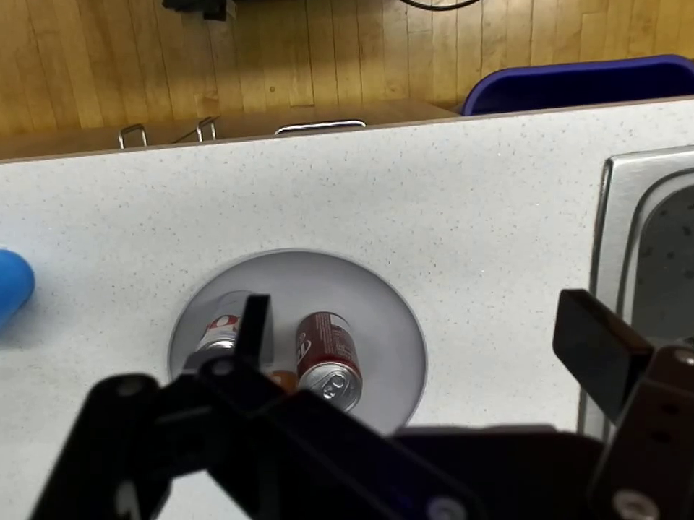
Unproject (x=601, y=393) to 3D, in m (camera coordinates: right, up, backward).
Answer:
(0.065, -0.034, -0.140)

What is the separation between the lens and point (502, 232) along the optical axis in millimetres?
518

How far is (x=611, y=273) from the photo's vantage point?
1.768 ft

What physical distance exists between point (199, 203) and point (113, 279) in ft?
0.391

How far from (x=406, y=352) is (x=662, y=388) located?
17.93 inches

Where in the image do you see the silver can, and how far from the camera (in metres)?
(220,328), 0.434 metres

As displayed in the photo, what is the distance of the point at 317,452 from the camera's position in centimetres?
8.1

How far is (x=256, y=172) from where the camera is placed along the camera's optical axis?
1.582ft

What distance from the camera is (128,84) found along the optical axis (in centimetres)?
125.4

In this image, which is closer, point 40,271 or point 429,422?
point 40,271

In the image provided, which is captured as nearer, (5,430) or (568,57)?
(5,430)

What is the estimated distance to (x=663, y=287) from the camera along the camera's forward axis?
550 mm

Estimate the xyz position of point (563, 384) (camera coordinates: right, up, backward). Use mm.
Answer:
(231, -133, -582)

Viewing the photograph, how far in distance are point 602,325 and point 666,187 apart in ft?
1.470

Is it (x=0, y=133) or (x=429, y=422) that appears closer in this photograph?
(x=429, y=422)

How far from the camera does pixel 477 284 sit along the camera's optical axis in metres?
0.535

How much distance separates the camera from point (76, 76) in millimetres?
1238

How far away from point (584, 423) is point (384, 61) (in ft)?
3.194
